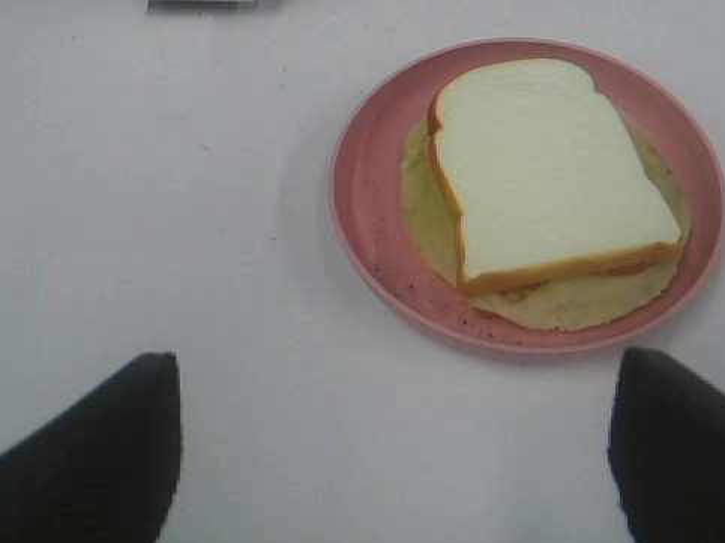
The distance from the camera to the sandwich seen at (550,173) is 0.369 m.
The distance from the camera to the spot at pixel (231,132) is 0.467 m.
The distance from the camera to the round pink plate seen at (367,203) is 0.424 m.
